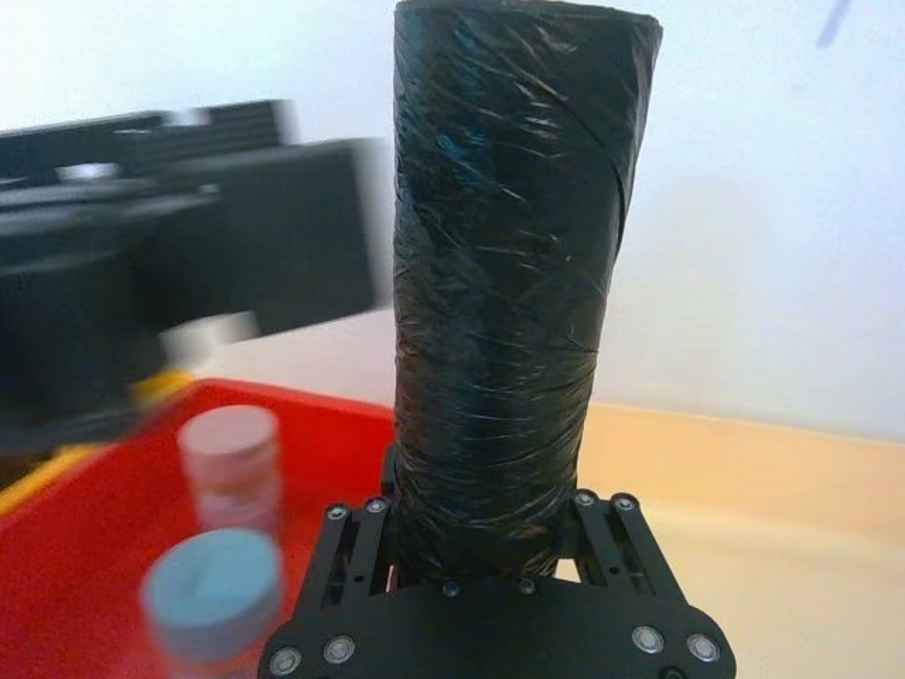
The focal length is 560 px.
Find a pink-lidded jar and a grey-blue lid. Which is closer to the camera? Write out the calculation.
Pink-lidded jar: at (228, 444), depth ≈ 30.2 cm
Grey-blue lid: at (212, 594), depth ≈ 21.2 cm
Compare the depths: 21.2 < 30.2
Closer to the camera: grey-blue lid
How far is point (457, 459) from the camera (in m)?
0.120
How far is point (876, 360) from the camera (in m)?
0.381
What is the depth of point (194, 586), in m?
0.215
